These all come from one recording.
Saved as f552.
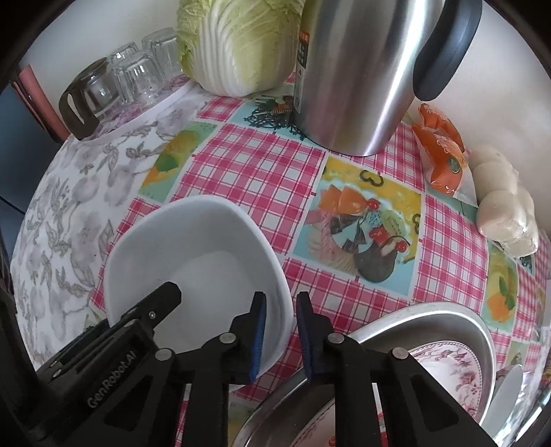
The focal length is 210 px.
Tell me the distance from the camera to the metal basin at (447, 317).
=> 97 mm
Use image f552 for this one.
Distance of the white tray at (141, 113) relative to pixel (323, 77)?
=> 254 mm
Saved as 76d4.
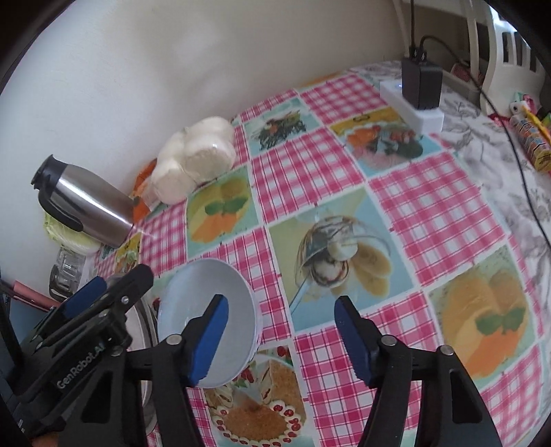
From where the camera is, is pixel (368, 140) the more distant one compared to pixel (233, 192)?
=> Nope
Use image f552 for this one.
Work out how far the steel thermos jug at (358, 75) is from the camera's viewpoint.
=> 122 mm
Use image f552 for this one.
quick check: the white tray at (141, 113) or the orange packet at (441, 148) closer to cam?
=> The orange packet
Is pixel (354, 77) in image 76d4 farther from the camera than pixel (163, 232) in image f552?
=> Yep
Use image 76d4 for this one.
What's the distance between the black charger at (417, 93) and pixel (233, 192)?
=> 274 mm
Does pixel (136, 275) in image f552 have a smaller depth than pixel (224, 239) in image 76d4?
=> Yep
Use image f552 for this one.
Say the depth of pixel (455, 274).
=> 166 mm
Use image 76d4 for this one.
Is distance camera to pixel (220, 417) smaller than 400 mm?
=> Yep
